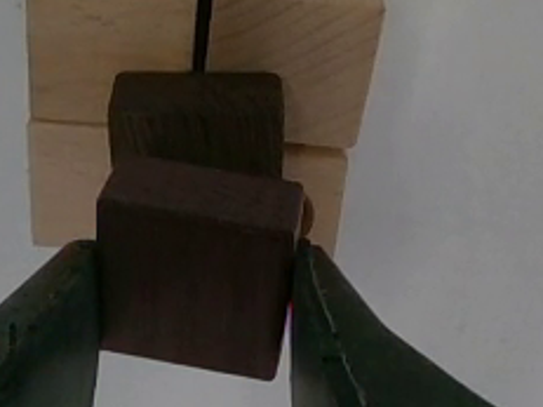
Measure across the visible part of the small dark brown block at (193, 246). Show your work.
True size ≈ 3.1 cm
Endpoints: (175, 360), (206, 169)
Size in pixels = √((206 − 175)² + (360 − 169)²) = 193 px
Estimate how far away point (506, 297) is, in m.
0.290
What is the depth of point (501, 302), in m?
0.290
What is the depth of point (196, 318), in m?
0.142
